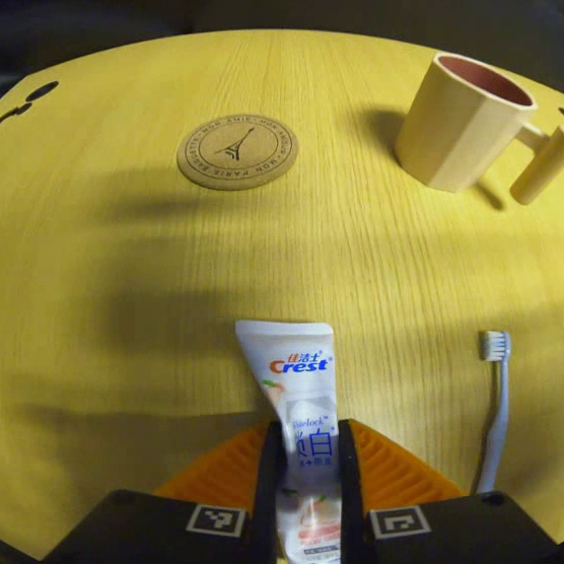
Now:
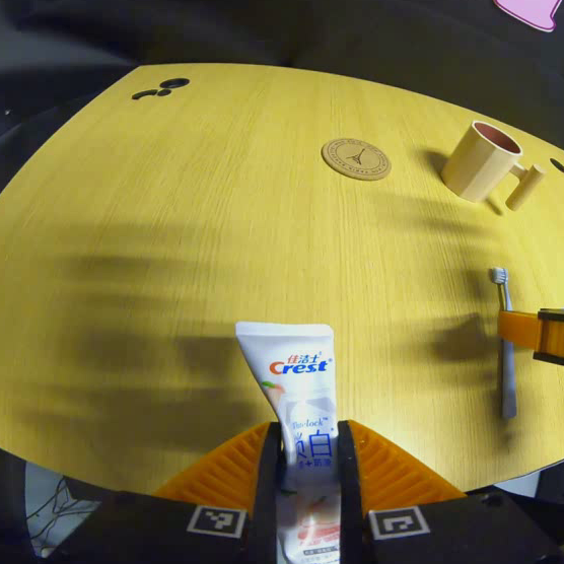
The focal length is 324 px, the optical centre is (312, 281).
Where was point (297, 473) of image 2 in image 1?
on the gripper
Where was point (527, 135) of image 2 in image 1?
[520, 77]
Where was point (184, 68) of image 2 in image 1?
[60, 68]
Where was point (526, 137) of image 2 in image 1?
[520, 79]
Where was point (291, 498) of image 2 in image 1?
on the gripper
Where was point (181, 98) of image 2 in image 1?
[36, 114]
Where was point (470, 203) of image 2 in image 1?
[446, 194]
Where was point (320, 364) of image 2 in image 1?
moved
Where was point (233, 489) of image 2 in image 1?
on the gripper
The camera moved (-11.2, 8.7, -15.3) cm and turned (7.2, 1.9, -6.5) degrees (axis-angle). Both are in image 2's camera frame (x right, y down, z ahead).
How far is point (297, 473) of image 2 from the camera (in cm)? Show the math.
Same point in image 1: it moves with the camera, so can't triangulate
Estimated depth: about 10.6 cm
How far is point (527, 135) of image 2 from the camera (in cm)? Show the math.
Same point in image 1: (520, 77)
Lens distortion: too large to triangulate
Estimated depth: about 62.4 cm
